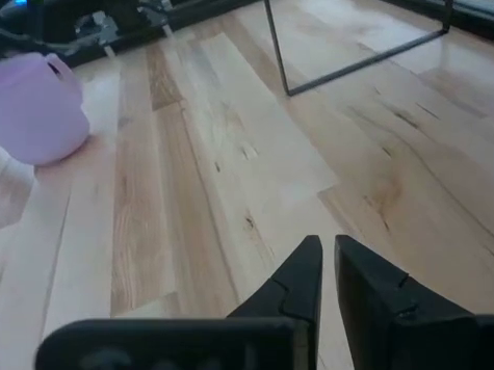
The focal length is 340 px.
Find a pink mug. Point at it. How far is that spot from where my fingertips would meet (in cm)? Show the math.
Where the fingertips would meet: at (327, 246), depth ~ 10.9 cm
Pink mug: at (21, 103), depth ~ 31.3 cm
Forward = object depth - fingertip depth = 31.3 - 10.9 = 20.4 cm
Right of the fingertips ~ -26.7 cm
Down from the fingertips ~ -9.9 cm
Distance = sqrt(forward**2 + right**2 + down**2) = sqrt(20.4**2 + (-26.7)**2 + (-9.9)**2) = 35.0 cm
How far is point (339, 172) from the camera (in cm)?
25.8
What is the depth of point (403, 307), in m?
0.062
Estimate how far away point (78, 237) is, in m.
0.269
